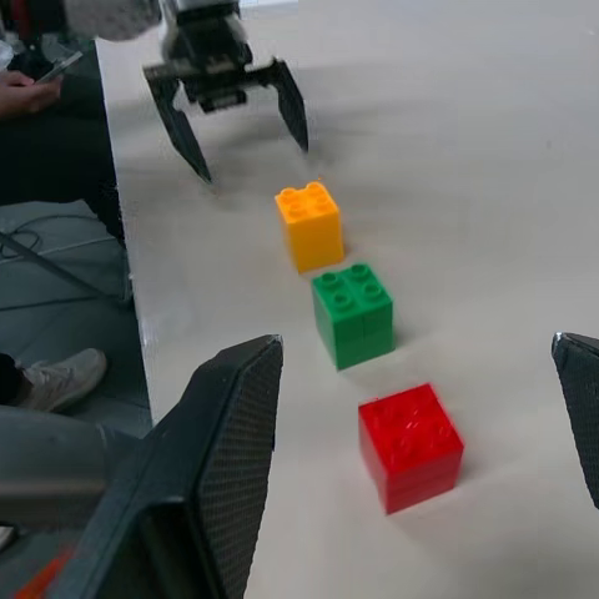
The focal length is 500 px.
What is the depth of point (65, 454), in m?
0.423
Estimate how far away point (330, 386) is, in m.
0.236
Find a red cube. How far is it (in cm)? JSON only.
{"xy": [408, 446], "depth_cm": 17.4}
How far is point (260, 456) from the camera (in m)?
0.082
